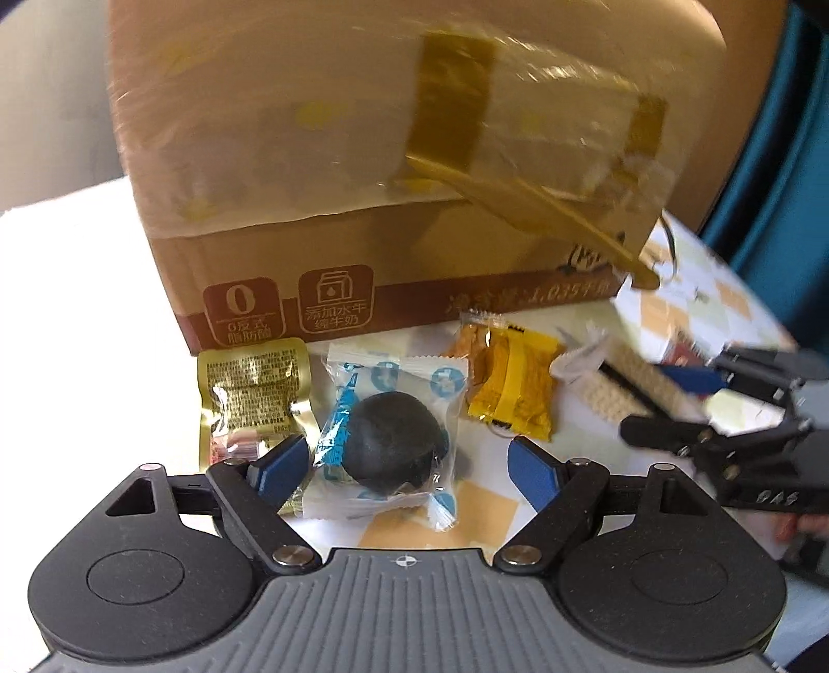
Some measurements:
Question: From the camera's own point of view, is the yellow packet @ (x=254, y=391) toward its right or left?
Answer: left

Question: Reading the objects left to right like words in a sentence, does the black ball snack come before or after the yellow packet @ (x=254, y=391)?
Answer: after

